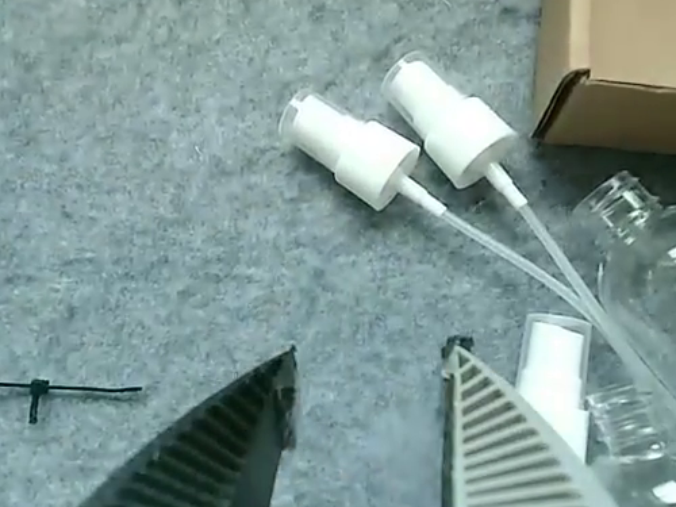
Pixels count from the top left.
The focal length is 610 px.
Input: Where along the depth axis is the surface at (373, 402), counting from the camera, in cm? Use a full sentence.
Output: Measured from the camera, the surface at (373, 402) is 18.7 cm away.
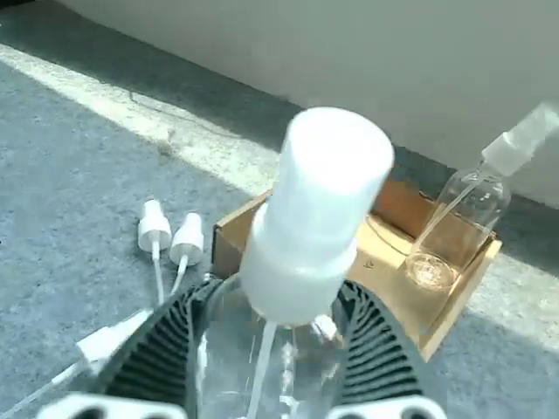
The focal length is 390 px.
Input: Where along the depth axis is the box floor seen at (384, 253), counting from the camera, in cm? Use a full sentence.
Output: Measured from the camera, the box floor seen at (384, 253) is 32.4 cm away.
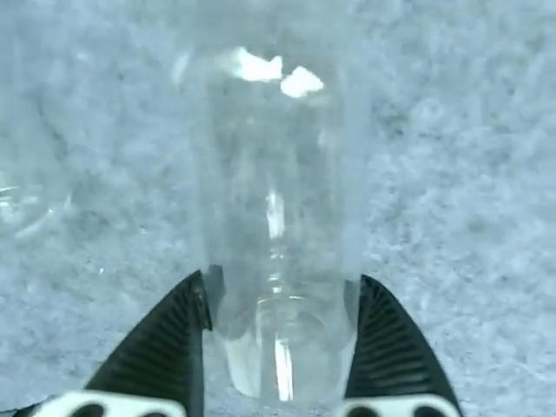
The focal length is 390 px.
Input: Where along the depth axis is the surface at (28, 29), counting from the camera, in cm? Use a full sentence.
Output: Measured from the camera, the surface at (28, 29) is 10.3 cm away.
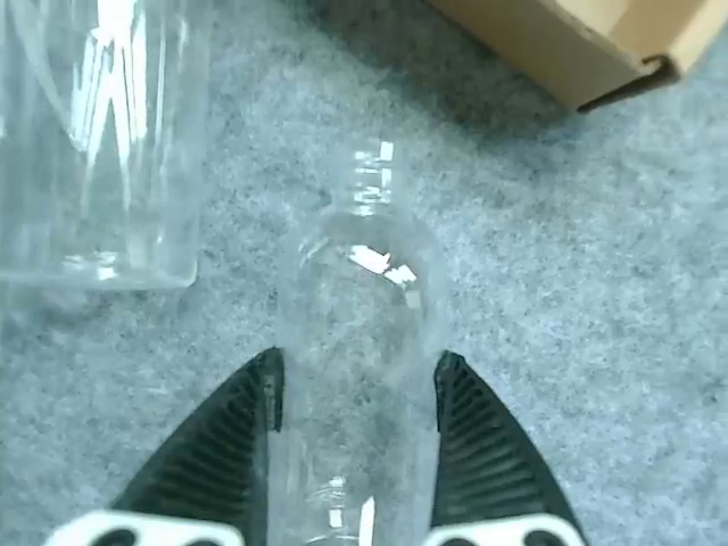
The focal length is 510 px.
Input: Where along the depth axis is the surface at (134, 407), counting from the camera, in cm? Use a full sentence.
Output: Measured from the camera, the surface at (134, 407) is 13.5 cm away.
